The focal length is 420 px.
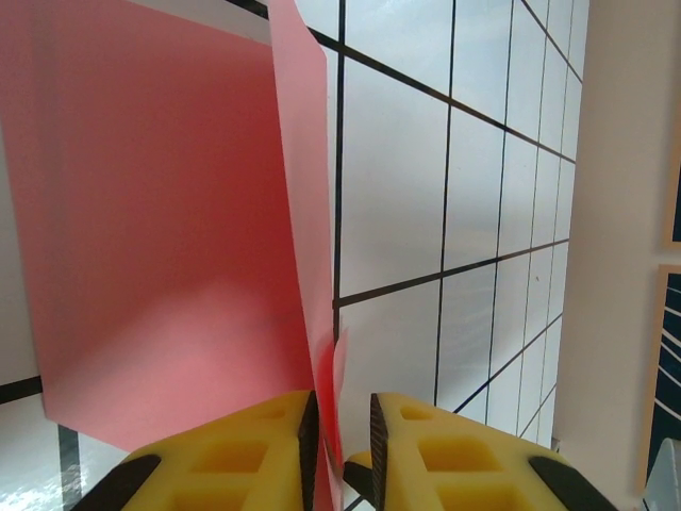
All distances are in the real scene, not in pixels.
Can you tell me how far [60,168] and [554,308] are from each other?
21.66 inches

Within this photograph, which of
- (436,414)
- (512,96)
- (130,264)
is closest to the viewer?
(436,414)

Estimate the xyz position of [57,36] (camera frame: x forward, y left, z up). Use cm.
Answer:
(8.9, 6.0, 4.7)

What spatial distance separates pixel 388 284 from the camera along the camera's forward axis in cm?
20.4

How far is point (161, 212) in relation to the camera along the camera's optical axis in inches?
4.35

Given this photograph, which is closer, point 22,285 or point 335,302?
point 22,285

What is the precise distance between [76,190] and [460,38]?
22.6cm

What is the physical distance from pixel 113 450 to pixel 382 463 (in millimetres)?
74

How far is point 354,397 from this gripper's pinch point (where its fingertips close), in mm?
102

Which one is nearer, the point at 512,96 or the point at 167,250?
the point at 167,250

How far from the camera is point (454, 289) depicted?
269mm

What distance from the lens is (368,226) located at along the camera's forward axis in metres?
0.19

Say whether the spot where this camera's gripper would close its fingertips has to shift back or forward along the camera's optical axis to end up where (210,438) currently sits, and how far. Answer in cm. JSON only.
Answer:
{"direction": "back", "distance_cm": 2.4}

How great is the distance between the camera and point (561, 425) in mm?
631

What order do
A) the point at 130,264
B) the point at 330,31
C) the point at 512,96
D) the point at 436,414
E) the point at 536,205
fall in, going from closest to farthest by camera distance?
the point at 436,414 → the point at 130,264 → the point at 330,31 → the point at 512,96 → the point at 536,205

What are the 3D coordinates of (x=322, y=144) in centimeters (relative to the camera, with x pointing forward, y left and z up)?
(15.7, 0.6, 4.2)

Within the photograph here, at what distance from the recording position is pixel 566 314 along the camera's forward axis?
0.61 meters

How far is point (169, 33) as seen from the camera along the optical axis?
108mm

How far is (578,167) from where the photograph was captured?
58.7 cm

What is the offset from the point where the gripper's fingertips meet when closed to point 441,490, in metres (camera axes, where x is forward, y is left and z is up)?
(-0.036, -0.013, 0.002)

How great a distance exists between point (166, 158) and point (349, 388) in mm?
124

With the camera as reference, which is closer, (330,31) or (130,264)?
(130,264)

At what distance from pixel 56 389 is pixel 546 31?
45.1cm

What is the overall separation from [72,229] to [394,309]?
150mm

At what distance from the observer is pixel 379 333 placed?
20.2cm

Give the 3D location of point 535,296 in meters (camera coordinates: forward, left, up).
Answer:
(0.438, -0.206, -0.040)

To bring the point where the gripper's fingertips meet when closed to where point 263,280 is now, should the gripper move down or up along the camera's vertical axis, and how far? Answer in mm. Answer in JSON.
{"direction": "up", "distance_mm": 27}
